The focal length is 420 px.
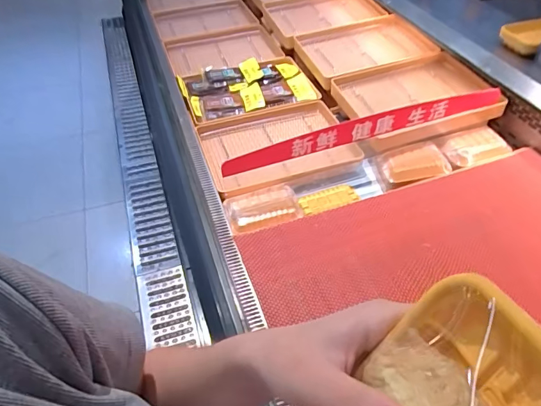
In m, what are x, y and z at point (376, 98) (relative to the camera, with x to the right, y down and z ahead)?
(0.317, -0.314, 1.252)

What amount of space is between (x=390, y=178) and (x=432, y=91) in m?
0.38

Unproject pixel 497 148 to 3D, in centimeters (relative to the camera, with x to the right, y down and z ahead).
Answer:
(60.2, -14.3, 109.9)

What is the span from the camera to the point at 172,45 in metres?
1.55

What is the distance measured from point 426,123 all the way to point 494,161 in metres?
0.21

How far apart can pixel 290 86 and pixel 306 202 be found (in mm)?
465

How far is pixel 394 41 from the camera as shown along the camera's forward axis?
1476mm

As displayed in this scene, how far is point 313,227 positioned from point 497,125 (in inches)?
25.36

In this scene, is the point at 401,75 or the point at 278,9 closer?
the point at 401,75

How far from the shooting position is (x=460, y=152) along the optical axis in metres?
1.09

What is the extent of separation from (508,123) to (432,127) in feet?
0.82

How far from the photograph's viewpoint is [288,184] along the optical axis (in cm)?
104.0

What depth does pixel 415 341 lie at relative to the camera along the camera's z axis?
0.20 m

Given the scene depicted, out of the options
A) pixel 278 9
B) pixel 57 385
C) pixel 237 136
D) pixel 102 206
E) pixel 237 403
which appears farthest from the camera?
pixel 102 206

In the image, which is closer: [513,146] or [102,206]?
[513,146]

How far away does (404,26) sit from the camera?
147.7cm

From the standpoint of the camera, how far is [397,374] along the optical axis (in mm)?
180

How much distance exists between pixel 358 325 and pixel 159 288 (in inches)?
57.52

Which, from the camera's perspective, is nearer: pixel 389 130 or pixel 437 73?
pixel 389 130

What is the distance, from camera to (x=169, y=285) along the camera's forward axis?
1573 mm

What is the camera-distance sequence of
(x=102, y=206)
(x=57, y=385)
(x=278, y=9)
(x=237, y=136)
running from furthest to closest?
(x=102, y=206) > (x=278, y=9) > (x=237, y=136) > (x=57, y=385)

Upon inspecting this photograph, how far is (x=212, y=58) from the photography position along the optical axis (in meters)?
1.55

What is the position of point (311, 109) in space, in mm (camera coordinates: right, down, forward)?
(125, -285, 1274)
